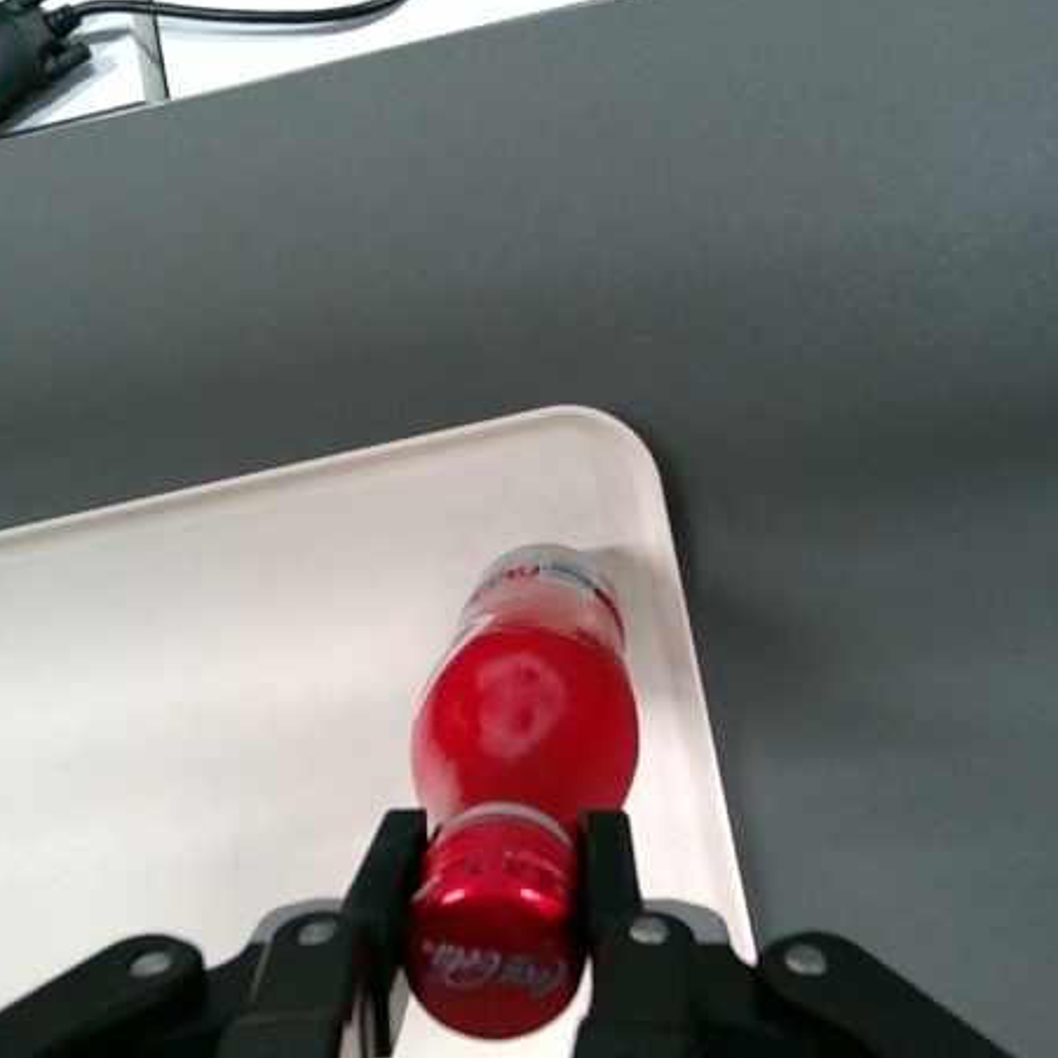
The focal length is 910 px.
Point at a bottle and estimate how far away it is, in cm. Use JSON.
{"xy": [526, 726], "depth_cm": 17.6}
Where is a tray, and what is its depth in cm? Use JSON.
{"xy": [83, 733], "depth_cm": 35.3}
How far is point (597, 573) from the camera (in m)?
0.29
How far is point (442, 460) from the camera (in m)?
0.34
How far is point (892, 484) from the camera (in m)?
0.32
